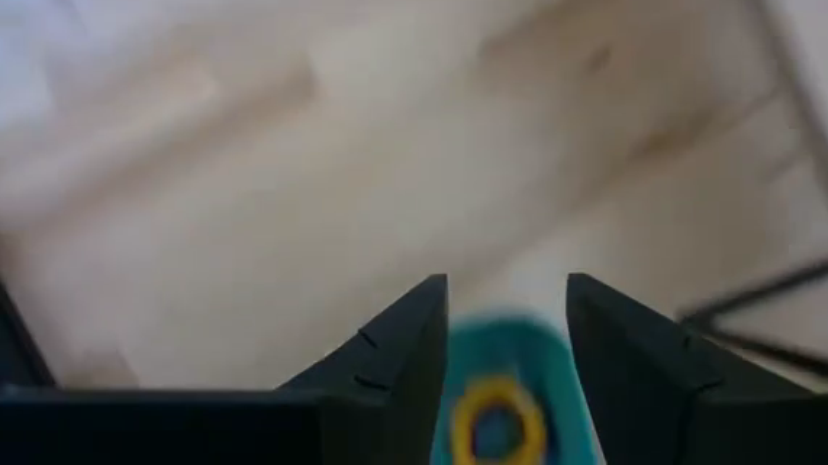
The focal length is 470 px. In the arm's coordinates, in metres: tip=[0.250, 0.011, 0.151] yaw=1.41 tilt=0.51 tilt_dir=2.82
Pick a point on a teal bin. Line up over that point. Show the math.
Teal bin: pixel (511, 346)
Where the gripper would land: (461, 286)
Offset right in the image ≈ 0.028 m
Offset up in the image ≈ -0.034 m
Image right, in the arm's axes = (cos(yaw), sin(yaw)) = (cos(1.41), sin(1.41)) = (0.160, 0.987)
Image up, in the arm's axes = (-sin(yaw), cos(yaw)) = (-0.987, 0.160)
Move = offset right × image right + offset up × image up = 0.028 × (0.160, 0.987) + (-0.034) × (-0.987, 0.160) = (0.038, 0.022) m
New position = tip + move = (0.250, 0.011) + (0.038, 0.022) = (0.288, 0.033) m
Length of the move = √(0.038² + 0.022²) = 0.044 m
Lined up before moving (within 0.02 m)? 0.044 ≥ 0.02, so no
